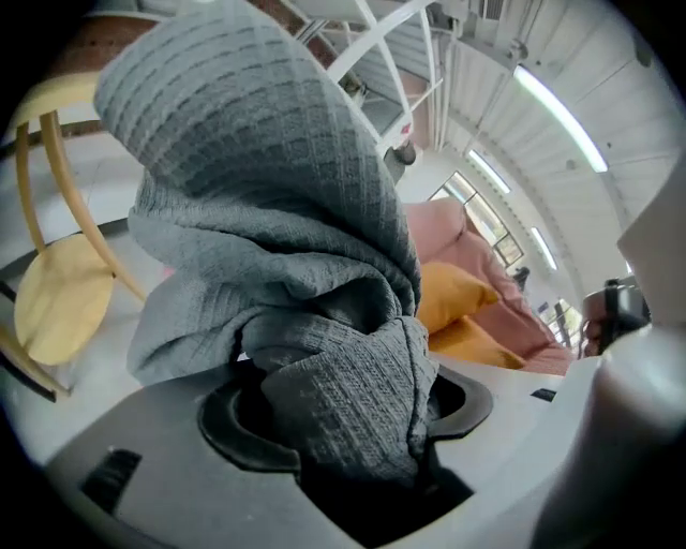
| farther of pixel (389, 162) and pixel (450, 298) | pixel (389, 162) |
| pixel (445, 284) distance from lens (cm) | 26 |
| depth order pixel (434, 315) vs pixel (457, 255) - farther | pixel (457, 255) |
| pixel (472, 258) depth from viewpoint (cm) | 37 |
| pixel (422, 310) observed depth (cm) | 25 |
